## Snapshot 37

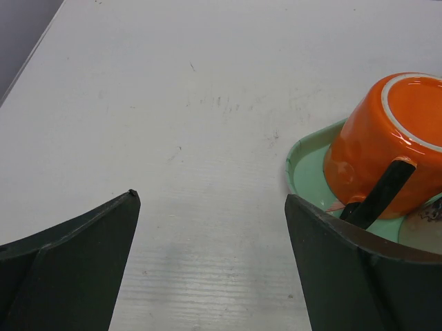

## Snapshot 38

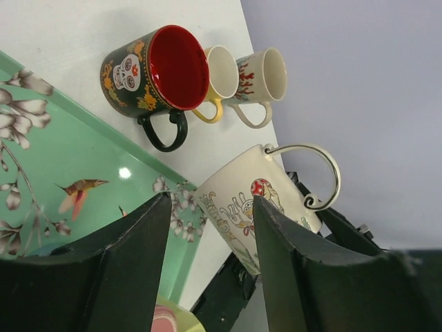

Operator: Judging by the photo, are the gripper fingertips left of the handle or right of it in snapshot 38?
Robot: left
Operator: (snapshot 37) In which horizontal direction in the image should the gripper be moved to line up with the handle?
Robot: right
